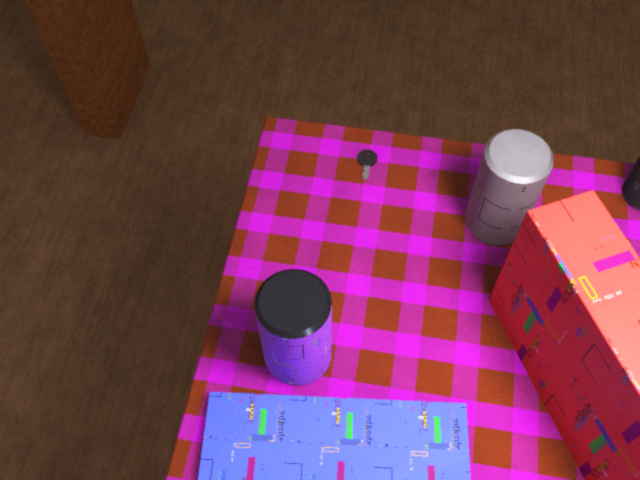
Prompt: From the camera, how far is the key @ <366, 161> (centimetres)? Format: JSON
Response: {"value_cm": 82.9}

Prompt: Need depth of the can @ <295, 325> from the camera. In centimetres, please. Format: JSON
Response: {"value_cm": 59.2}

Prompt: What's the distance from my viewpoint to the point at <549, 324> (centimetres)? Format: JSON
Response: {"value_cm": 61.7}

Prompt: If I'm looking through this camera, how far away is the point at <487, 336> (centimetres)? Format: JSON
Response: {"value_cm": 71.7}

Prompt: I need the actual distance from the point at <315, 360> to the point at <549, 324>, not the on-screen one. In centimetres, please. Format: JSON
Response: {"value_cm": 20.8}

Prompt: the depth at the point at <386, 418> (centimetres)? Format: JSON
Response: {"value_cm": 66.4}

Prompt: checking depth order, the point at <457, 442> or the point at <165, 91> nearer the camera? Format: JSON
Response: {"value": "point at <457, 442>"}

